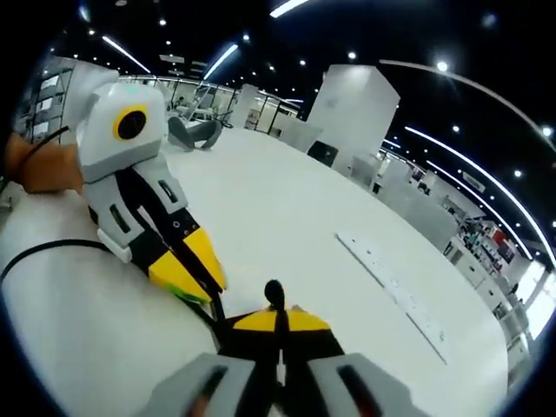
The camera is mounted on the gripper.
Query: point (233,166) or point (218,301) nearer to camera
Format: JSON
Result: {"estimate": "point (218,301)"}
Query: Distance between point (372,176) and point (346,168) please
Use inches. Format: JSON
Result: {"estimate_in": 24.6}
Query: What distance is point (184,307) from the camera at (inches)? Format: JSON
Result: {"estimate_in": 4.4}
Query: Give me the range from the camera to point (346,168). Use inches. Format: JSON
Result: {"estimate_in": 105.2}
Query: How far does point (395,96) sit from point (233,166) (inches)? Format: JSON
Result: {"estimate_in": 139.5}
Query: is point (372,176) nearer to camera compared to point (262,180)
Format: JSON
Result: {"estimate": false}
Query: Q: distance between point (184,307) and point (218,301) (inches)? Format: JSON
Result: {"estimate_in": 1.1}
